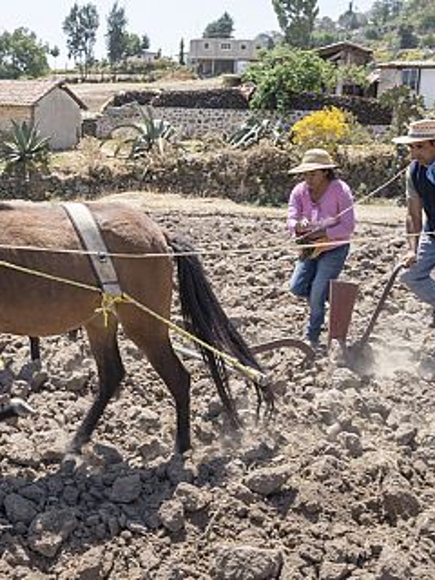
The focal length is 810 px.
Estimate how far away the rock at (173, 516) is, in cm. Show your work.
Endpoints: (172, 499), (172, 533)
Actual size ~ 14.7 cm
Size in the image = 533 - 499 = 34 px
Distance = focal length * actual size / size in the image = 810 * 14.7 / 34 = 350.2 cm
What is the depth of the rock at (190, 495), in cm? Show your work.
Endpoints: (174, 491), (207, 506)
Actual size ~ 16.2 cm
Size in the image = sqrt((207 - 174)**2 + (506 - 491)**2) = 36 px
Distance = focal length * actual size / size in the image = 810 * 16.2 / 36 = 364.5 cm
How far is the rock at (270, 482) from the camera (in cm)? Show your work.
Endpoints: (243, 483), (291, 474)
Actual size ~ 23.1 cm
Size in the image = sqrt((291 - 243)**2 + (483 - 474)**2) = 49 px
Distance = focal length * actual size / size in the image = 810 * 23.1 / 49 = 381.9 cm
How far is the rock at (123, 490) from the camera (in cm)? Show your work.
Endpoints: (110, 488), (142, 488)
Actual size ~ 15.3 cm
Size in the image = 142 - 110 = 32 px
Distance = focal length * actual size / size in the image = 810 * 15.3 / 32 = 387.3 cm
